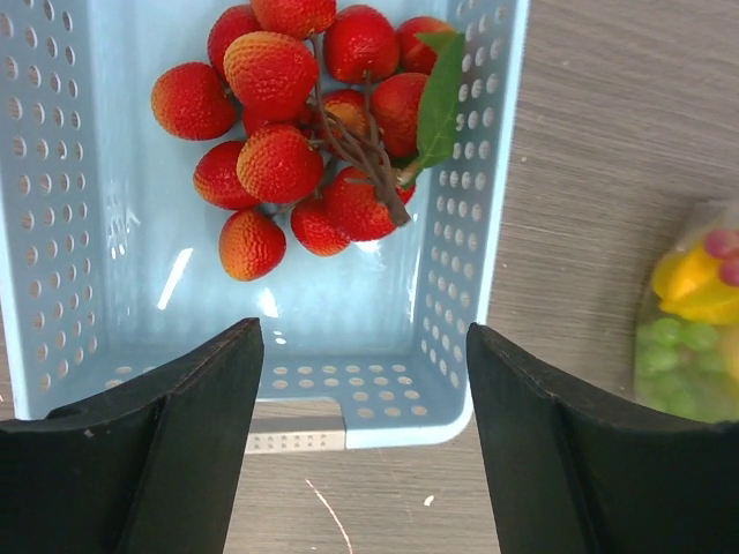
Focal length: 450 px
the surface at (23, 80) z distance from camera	17.9 centimetres
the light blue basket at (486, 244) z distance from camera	21.0 centimetres
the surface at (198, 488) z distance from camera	9.5 centimetres
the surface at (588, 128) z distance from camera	29.4 centimetres
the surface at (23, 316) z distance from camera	18.6 centimetres
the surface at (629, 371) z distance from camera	34.7 centimetres
